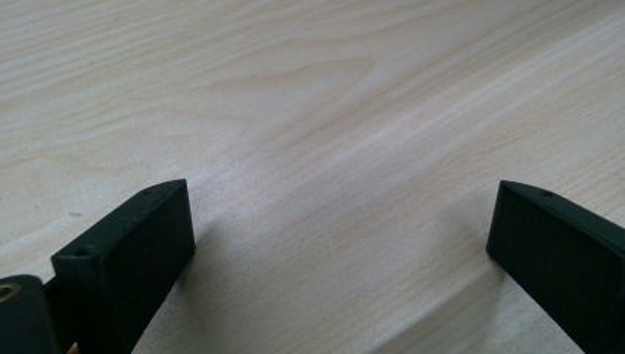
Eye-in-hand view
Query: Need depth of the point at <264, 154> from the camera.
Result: It's 131 millimeters away.
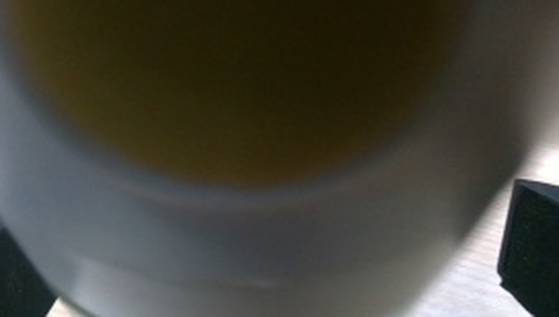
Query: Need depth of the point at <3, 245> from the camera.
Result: It's 65 millimeters away.
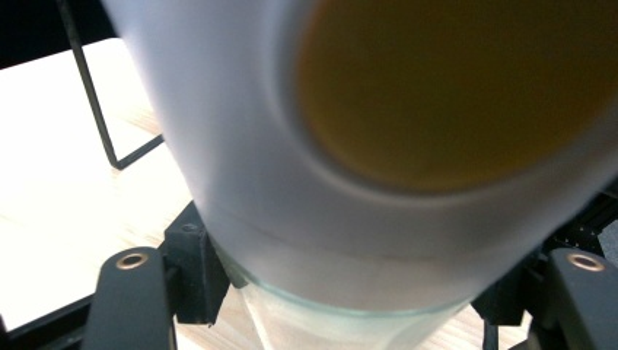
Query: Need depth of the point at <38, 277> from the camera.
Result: It's 256 millimeters away.
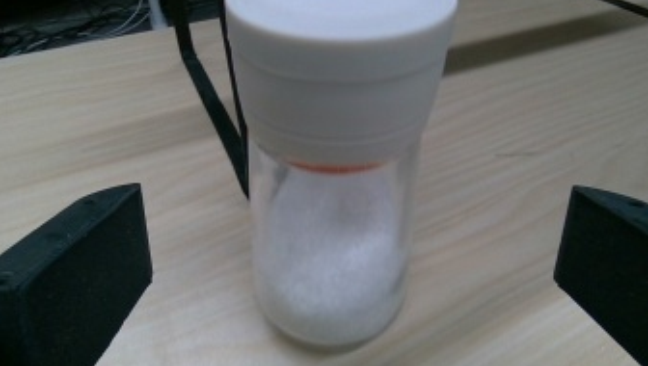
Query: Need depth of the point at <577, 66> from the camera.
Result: It's 318 millimeters away.
